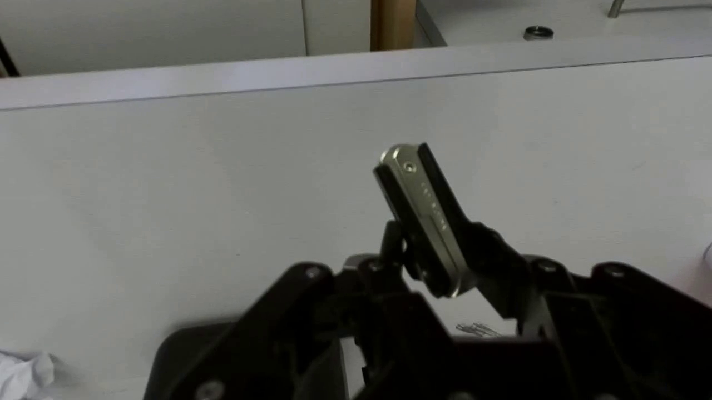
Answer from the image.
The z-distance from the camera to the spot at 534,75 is 25 cm.
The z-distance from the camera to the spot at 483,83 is 25 cm.
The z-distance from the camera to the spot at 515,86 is 25 cm.
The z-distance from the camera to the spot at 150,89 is 24 cm.
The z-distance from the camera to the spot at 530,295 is 12 cm.
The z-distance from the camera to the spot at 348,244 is 34 cm.
